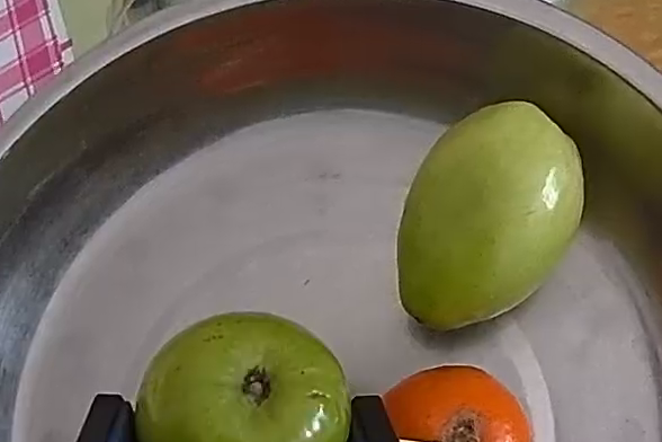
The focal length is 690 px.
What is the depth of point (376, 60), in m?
0.178
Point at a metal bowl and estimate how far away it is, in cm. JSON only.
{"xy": [231, 156], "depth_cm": 19.5}
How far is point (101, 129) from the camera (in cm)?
19.0
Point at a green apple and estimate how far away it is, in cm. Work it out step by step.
Position in the image: (244, 400)
Edges: (135, 417), (349, 417)
Span in the image = 349 − 135 = 214 px
Actual span ≈ 3.4 cm
Depth = focal length × actual span ÷ span in the image = 690 × 3.4 ÷ 214 = 11.0 cm
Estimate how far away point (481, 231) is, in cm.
13.7
